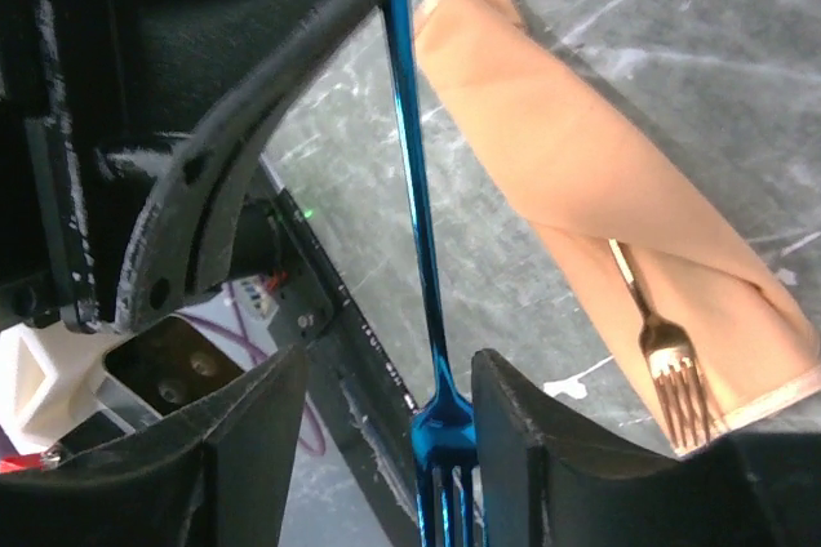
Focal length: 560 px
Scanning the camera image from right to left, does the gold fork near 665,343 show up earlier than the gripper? yes
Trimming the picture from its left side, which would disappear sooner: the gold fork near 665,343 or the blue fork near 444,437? the blue fork
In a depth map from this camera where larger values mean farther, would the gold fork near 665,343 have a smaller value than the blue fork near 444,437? no
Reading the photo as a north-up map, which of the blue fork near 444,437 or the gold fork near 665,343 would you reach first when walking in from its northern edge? the gold fork
